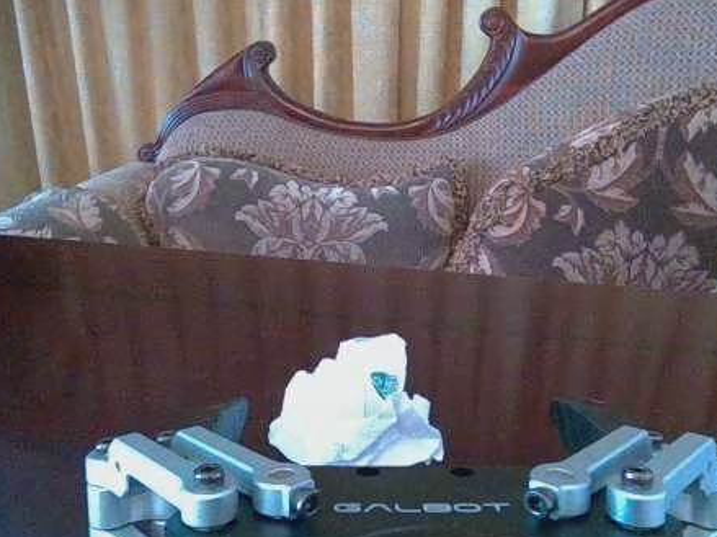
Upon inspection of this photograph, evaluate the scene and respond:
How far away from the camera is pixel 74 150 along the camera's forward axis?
233.5 centimetres

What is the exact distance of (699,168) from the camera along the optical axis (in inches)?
44.56

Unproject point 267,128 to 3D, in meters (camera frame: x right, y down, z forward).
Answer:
(-0.221, -0.342, 1.555)

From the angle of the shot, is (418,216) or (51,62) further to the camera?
(51,62)

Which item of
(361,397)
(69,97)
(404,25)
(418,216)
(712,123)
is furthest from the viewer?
(69,97)

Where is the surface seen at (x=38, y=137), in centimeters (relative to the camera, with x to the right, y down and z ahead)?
(-114.5, -46.9, 229.2)

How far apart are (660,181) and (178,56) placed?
5.346 ft

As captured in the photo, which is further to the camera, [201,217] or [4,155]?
[4,155]

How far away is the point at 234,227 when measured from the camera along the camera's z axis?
53.55 inches

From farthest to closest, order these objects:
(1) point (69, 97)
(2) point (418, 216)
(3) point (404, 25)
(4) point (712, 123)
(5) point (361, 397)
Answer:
(1) point (69, 97) → (3) point (404, 25) → (2) point (418, 216) → (4) point (712, 123) → (5) point (361, 397)

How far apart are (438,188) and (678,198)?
466mm

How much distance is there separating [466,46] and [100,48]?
124.3cm

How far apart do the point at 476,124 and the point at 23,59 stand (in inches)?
64.83

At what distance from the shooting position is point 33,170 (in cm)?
238.4

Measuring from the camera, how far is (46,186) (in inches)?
92.25

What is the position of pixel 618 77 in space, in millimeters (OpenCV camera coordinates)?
(550, -404, 1333)

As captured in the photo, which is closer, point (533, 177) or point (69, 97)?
point (533, 177)

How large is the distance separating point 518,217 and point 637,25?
1.671 ft

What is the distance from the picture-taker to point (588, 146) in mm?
1215

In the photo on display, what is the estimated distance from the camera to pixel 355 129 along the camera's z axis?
5.089ft

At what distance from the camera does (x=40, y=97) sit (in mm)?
2247

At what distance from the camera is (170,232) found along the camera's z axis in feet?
4.521

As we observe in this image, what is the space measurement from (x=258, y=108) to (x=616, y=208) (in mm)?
868
